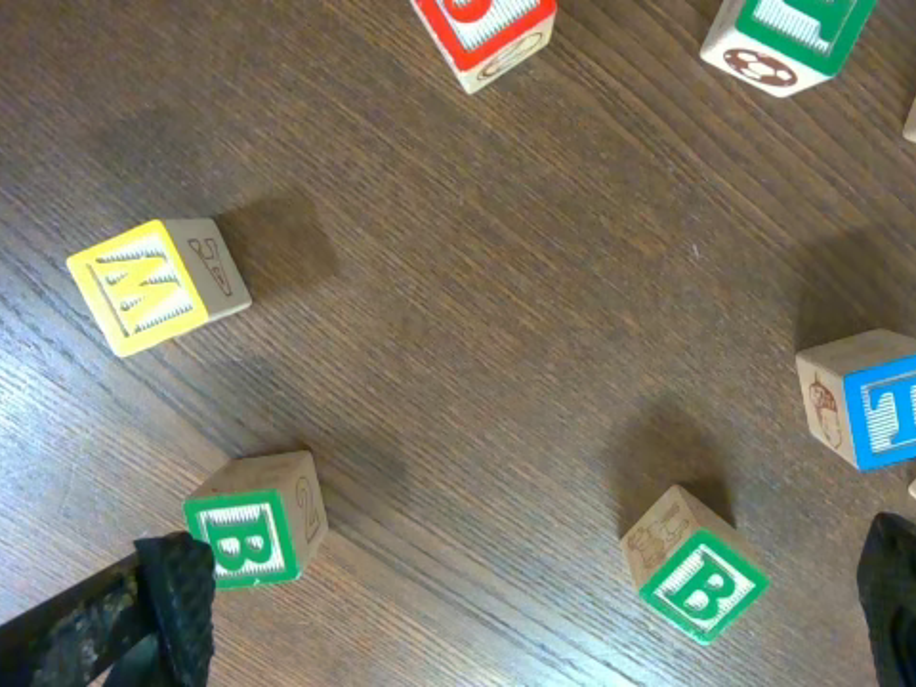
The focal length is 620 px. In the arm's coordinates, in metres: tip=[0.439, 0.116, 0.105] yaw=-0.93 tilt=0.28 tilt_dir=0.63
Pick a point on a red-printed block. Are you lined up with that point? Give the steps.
Red-printed block: pixel (489, 31)
Going straight down, the gripper lands at: (513, 386)
Gap right in the image: about -0.007 m
Gap up in the image: about 0.100 m
Image right, in the arm's axes = (cos(yaw), sin(yaw)) = (cos(-0.93), sin(-0.93)) = (0.598, -0.802)
Image up, in the arm's axes = (-sin(yaw), cos(yaw)) = (0.802, 0.598)
Move = gap right * image right + gap up * image up = -0.007 * (0.598, -0.802) + 0.100 * (0.802, 0.598) = (0.076, 0.065) m
New position = tip + move = (0.439, 0.116) + (0.076, 0.065) = (0.515, 0.181) m
Length of the move = sqrt(0.076^2 + 0.065^2) = 0.100 m
Lined up (within 0.02 m)? 0.100 >= 0.02, so no
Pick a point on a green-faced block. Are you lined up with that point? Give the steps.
Green-faced block: pixel (697, 579)
Going straight down, the gripper lands at: (513, 386)
Gap right in the image: about 0.056 m
Gap up in the image: about -0.050 m
Image right, in the arm's axes = (cos(yaw), sin(yaw)) = (cos(-0.93), sin(-0.93)) = (0.598, -0.802)
Image up, in the arm's axes = (-sin(yaw), cos(yaw)) = (0.802, 0.598)
Move = gap right * image right + gap up * image up = 0.056 * (0.598, -0.802) + (-0.050) * (0.802, 0.598) = (-0.007, -0.075) m
New position = tip + move = (0.439, 0.116) + (-0.007, -0.075) = (0.432, 0.041) m
Length of the move = sqrt((-0.007)^2 + (-0.075)^2) = 0.075 m
Lined up (within 0.02 m)? 0.075 >= 0.02, so no
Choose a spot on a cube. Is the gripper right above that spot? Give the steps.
Cube: pixel (159, 279)
Going straight down, the gripper lands at: (513, 386)
Gap right in the image: about -0.097 m
Gap up in the image: about 0.037 m
Image right, in the arm's axes = (cos(yaw), sin(yaw)) = (cos(-0.93), sin(-0.93)) = (0.598, -0.802)
Image up, in the arm's axes = (-sin(yaw), cos(yaw)) = (0.802, 0.598)
Move = gap right * image right + gap up * image up = -0.097 * (0.598, -0.802) + 0.037 * (0.802, 0.598) = (-0.028, 0.100) m
New position = tip + move = (0.439, 0.116) + (-0.028, 0.100) = (0.411, 0.216) m
Length of the move = sqrt((-0.028)^2 + 0.100^2) = 0.104 m
Lined up (within 0.02 m)? 0.104 >= 0.02, so no
